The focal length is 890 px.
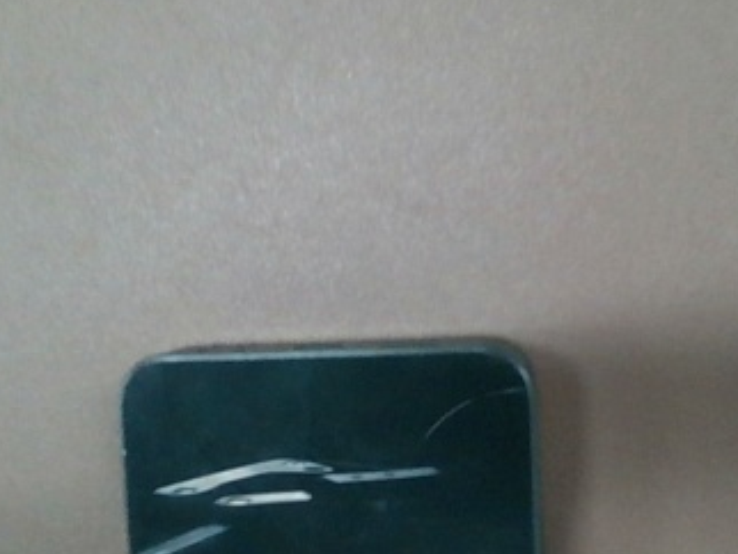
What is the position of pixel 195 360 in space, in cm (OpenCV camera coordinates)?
(-3.0, 1.5, 15.8)

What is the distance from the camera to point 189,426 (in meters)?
0.158

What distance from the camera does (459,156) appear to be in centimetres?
15.9

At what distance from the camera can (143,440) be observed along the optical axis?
160 mm

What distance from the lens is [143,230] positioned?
0.173 m

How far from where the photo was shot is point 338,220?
6.47 inches

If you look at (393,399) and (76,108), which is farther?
(76,108)

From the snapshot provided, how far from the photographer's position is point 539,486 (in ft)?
0.473

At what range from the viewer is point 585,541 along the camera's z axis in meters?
0.154

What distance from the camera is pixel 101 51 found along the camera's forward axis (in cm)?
17.5

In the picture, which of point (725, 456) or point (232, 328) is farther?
point (232, 328)

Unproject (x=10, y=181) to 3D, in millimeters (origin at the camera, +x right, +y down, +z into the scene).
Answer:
(-70, -19, 179)

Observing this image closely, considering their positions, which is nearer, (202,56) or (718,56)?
(718,56)

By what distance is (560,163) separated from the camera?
15.5 centimetres

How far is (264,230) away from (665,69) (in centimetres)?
7.7

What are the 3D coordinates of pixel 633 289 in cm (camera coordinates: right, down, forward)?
(4.6, 0.2, 15.2)

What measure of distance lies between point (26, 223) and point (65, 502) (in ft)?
0.183

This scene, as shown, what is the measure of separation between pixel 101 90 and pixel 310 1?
0.044 metres

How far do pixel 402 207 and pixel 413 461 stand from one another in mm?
46

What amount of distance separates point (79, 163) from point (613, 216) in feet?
0.334
